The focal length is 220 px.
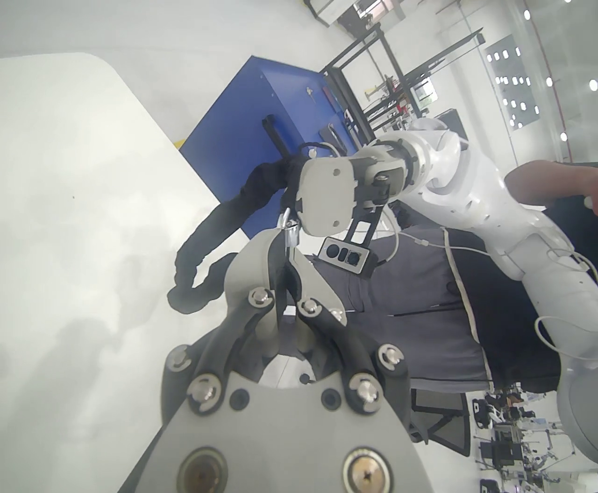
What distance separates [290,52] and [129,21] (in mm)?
2615

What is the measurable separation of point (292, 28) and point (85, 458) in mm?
5301

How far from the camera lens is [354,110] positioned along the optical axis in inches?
58.27

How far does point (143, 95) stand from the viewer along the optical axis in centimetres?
120.5

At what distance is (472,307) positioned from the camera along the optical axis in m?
0.41

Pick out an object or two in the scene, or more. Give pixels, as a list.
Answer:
- key [290, 233]
- black cable [210, 242]

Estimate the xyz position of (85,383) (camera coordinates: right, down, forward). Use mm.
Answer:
(-271, 182, 273)

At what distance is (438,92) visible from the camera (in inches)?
195.87

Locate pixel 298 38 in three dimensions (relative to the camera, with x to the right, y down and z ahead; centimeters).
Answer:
(14.6, -364.3, 372.7)

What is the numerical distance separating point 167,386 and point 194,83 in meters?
2.01

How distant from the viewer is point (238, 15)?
2379 millimetres

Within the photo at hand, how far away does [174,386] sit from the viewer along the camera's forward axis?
2.59 inches

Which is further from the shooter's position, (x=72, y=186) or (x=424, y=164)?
(x=72, y=186)

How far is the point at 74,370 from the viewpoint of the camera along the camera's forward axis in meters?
0.27

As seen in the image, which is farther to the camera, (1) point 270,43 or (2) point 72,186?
(1) point 270,43

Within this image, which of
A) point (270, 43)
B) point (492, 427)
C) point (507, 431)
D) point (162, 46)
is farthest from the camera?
point (492, 427)

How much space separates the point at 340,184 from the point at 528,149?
25.451 feet

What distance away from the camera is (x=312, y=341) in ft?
0.29
